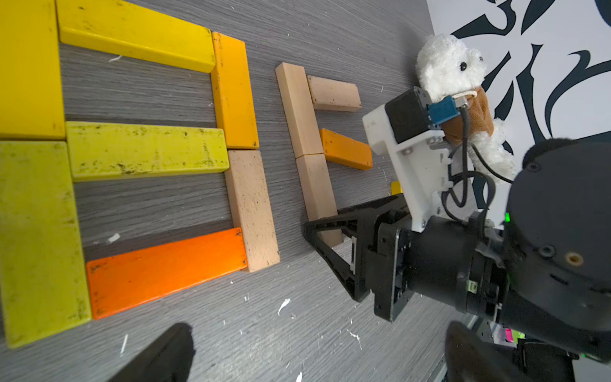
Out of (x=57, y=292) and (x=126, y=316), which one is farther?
(x=126, y=316)

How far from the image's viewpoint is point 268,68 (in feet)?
0.878

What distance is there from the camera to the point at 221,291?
0.196 meters

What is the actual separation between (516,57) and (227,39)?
2.289 ft

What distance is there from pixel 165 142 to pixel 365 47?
0.353 m

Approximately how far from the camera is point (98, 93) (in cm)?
16.8

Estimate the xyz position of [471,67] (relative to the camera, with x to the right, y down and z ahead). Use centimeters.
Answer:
(29.3, -20.4, 45.6)

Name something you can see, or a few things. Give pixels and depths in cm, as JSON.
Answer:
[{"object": "wide lime plank", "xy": [35, 241], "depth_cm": 12.9}, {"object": "orange plank", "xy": [167, 271], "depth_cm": 16.2}, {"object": "wide yellow plank", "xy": [16, 51], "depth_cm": 13.6}, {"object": "lime bar", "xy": [147, 149], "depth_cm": 16.7}, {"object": "short tan plank", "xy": [333, 93], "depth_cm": 30.9}, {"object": "amber plank", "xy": [234, 91], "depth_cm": 21.7}]

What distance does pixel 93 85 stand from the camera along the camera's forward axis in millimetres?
167

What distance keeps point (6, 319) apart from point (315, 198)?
0.668 ft

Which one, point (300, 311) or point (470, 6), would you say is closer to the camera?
point (300, 311)

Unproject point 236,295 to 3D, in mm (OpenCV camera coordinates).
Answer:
(-52, 75, 203)

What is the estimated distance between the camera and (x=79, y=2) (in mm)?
158

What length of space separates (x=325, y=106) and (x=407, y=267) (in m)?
0.191

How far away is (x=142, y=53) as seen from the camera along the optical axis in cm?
18.2

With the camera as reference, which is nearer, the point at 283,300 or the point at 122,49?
the point at 122,49

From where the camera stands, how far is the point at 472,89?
0.474 metres

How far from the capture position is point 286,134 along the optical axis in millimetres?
267
